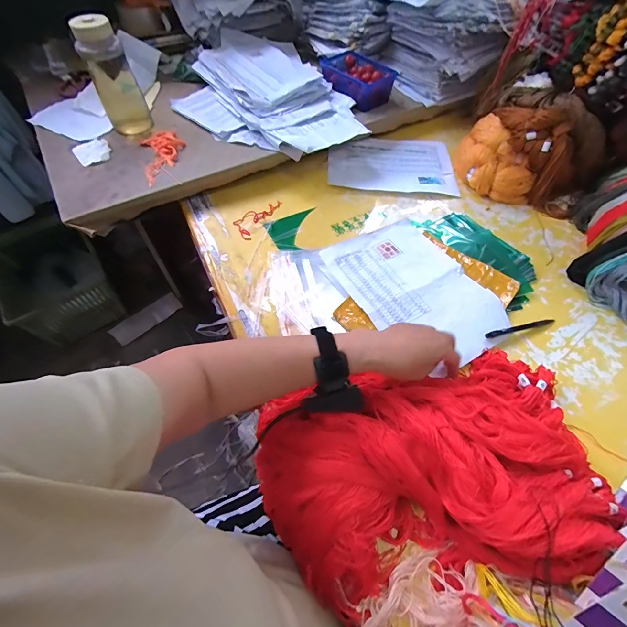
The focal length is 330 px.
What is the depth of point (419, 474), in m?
0.33
